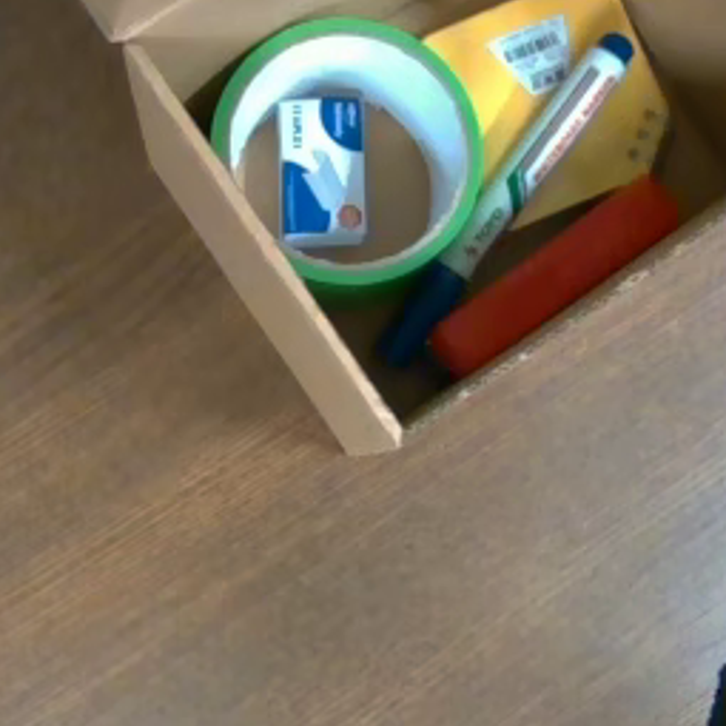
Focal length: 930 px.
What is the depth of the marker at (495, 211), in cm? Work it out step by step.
Real size ≈ 14.9 cm
Edge pixels: (386, 361), (623, 37)
Apparent size = √((623 - 386)² + (361 - 37)²) = 401 px
Distance = focal length · real size / apparent size = 930 · 14.9 / 401 = 34.6 cm
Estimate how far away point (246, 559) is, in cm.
33.7
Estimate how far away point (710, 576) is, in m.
0.341
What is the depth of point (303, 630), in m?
0.335
